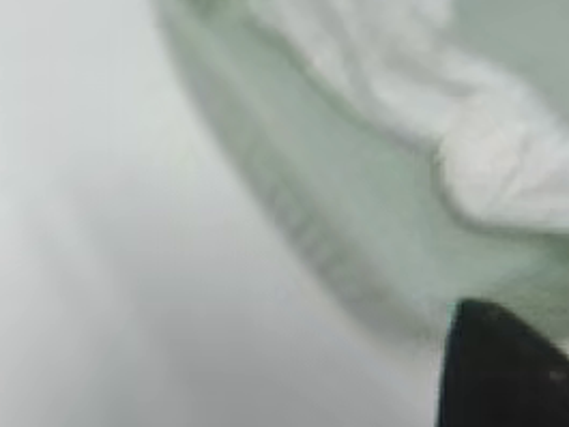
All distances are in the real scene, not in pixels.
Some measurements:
[request] The point at [563, 320] and the point at [65, 256]: distance?
[reply] The distance of the point at [563, 320] from the point at [65, 256] is about 12.7 centimetres.
[request] What's the straight distance from the point at [159, 325] over to the point at [479, 267]?
[reply] Between the point at [159, 325] and the point at [479, 267], the distance is 9.8 centimetres.
[request] how far behind the point at [159, 325], depth-wise, is the point at [325, 155]?
[reply] Measured from the camera, the point at [325, 155] sits behind the point at [159, 325] by 4.6 centimetres.
[request] Distance to the point at [518, 84] exceeds distance to the point at [563, 320] by how much?
[reply] Relative to the camera, the point at [518, 84] is deeper than the point at [563, 320] by 5.6 centimetres.
